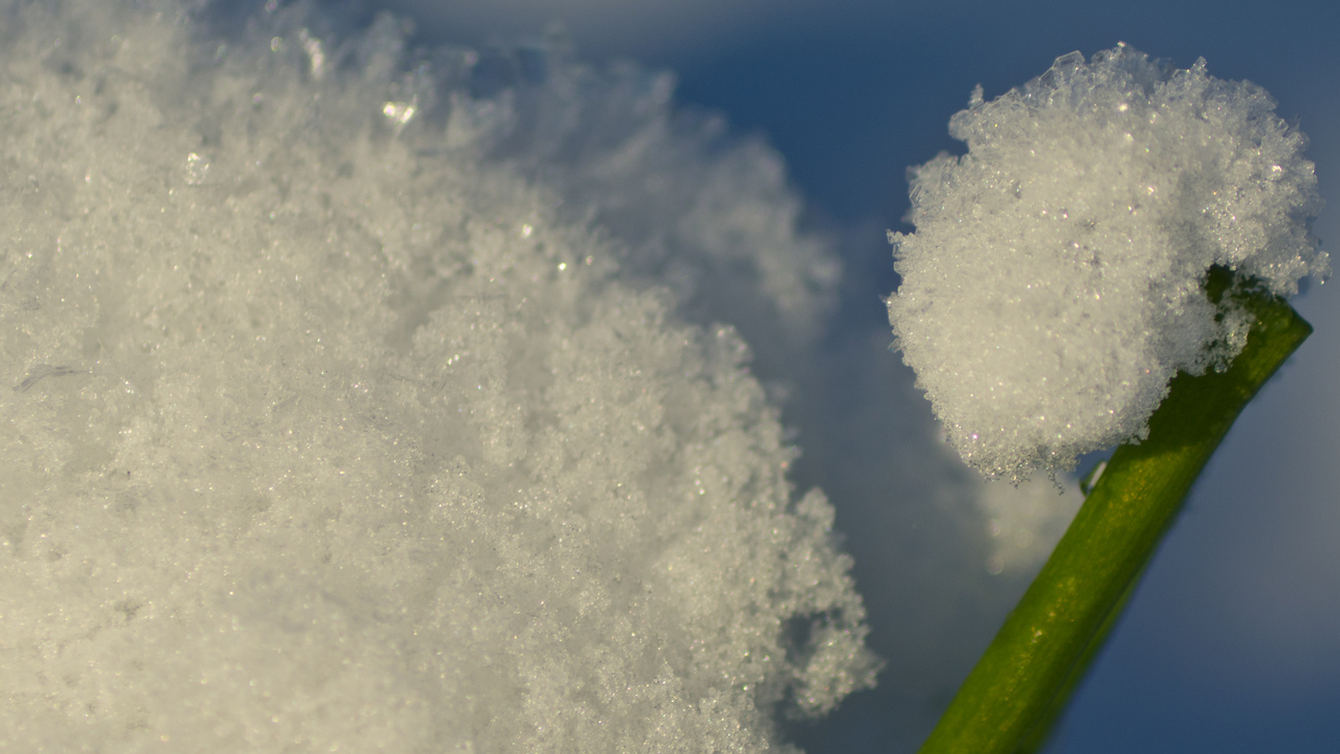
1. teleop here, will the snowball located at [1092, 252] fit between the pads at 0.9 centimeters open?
Nope
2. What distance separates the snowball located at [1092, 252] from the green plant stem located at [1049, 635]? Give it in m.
The distance is about 0.017 meters.
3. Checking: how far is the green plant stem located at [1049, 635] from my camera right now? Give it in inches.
That's 2.5 inches.
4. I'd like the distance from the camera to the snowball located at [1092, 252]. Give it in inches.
Estimated at 2.5 inches.
